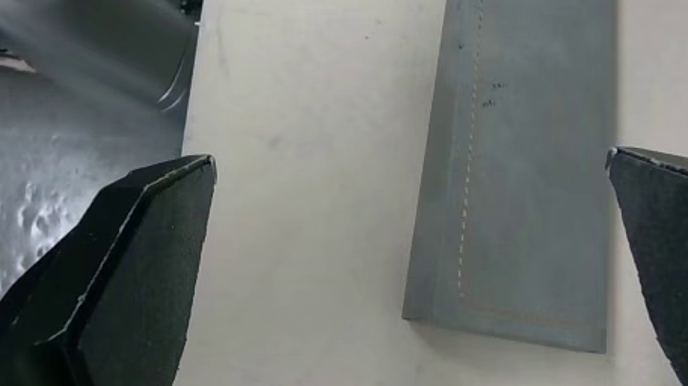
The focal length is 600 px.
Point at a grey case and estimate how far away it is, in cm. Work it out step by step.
Pixel: (524, 119)
Endpoints: (431, 103), (616, 129)
Size in pixels = √((616 - 431)² + (129 - 103)²) = 187 px
Real size ≈ 6.1 cm
Distance from the camera = focal length · real size / size in pixels = 600 · 6.1 / 187 = 19.6 cm
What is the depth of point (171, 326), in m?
0.083
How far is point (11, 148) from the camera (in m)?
0.840
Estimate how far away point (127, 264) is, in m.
0.068
